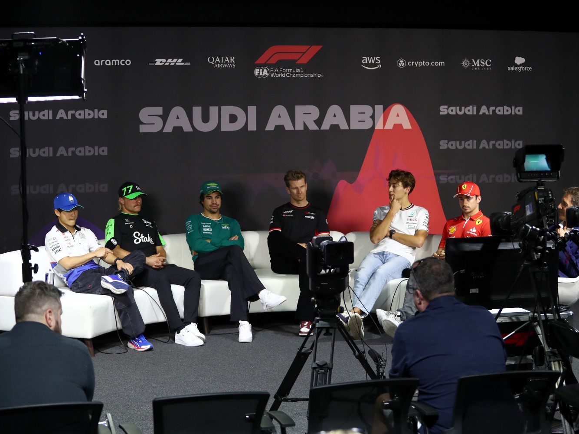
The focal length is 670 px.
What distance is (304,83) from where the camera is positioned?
21.3ft

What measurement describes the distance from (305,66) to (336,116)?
569 millimetres

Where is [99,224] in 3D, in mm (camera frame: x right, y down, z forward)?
(-1788, 74, 6266)

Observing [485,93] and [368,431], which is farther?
[485,93]

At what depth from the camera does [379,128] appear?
6583 mm

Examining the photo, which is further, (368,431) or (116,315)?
(116,315)

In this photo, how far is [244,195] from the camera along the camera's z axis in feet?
21.2

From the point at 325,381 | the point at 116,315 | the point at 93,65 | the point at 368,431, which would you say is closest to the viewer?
the point at 368,431

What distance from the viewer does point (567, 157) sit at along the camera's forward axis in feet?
22.8

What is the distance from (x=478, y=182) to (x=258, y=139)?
2.26 meters

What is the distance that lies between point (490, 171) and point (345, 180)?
149 cm

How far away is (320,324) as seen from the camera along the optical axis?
319cm

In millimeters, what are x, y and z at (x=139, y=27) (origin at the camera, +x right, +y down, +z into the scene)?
(-1408, -1779, 6240)

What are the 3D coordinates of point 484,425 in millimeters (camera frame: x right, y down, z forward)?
(591, 633, 2028)

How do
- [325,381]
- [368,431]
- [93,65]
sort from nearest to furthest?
[368,431], [325,381], [93,65]

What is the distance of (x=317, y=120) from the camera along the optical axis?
21.4 feet

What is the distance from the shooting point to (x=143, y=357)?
462 cm

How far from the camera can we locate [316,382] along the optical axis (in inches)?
120

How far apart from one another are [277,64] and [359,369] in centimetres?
334

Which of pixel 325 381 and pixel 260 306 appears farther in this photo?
pixel 260 306

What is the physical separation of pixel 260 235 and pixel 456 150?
2205 mm

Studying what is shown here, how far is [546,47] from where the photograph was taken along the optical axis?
6868 millimetres

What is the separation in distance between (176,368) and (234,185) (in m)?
2.46
